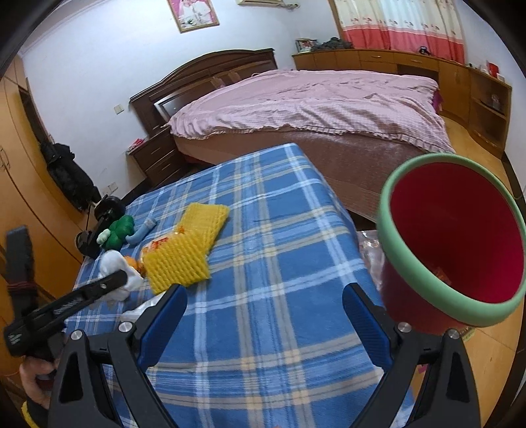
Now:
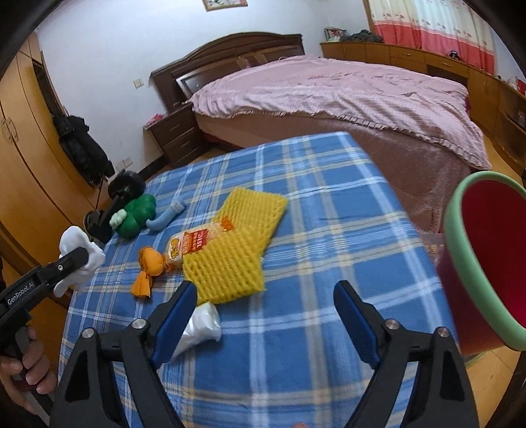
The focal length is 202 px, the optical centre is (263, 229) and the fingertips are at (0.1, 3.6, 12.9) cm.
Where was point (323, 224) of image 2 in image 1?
[256, 225]
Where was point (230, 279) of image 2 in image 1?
[182, 271]
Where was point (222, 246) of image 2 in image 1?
[175, 246]
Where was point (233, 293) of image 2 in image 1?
[183, 282]
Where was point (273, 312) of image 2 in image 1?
[213, 296]
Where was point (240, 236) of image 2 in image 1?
[189, 238]
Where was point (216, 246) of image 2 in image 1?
[171, 246]
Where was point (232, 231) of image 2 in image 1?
[183, 234]
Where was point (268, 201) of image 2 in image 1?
[214, 211]
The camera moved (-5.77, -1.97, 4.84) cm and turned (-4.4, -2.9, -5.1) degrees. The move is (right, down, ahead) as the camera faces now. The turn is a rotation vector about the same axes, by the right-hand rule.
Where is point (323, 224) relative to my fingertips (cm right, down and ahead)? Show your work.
Match in image 1: (256, 225)
Lens distortion: small
Corrected for the turn = (256, 225) rotated by (4.4, 2.9, 5.1) degrees = (267, 209)
Parallax in x = 267 - 323 = -56 px
Pixels from centre = 267 - 263 = 4 px
Depth = (focal length · move right - pixels from centre · move ahead) / parallax = (202 · (-5.77) - 4 · 4.84) / (-56) = (-1165.54 - 19.36) / (-56) = -1184.9 / (-56) = 21.2 cm
Right of the camera ≈ 6.5 cm
Down from the camera ≈ -0.5 cm
From the fingertips = (right, down, depth) - fingertips = (6.5, -0.5, 21.2) - (0.1, 3.6, 12.9) = (6.4, -4.1, 8.3) cm
Between the fingers? no
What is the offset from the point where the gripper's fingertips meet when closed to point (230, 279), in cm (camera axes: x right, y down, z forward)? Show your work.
Match in image 1: (182, 271)
Lens distortion: too large to triangulate
Estimated depth ≈ 16.6 cm
Right of the camera ≈ -2.8 cm
Down from the camera ≈ 4.3 cm
From the fingertips = (right, down, depth) - fingertips = (-2.8, 4.3, 16.6) - (0.1, 3.6, 12.9) = (-2.9, 0.7, 3.7) cm
Between the fingers? no
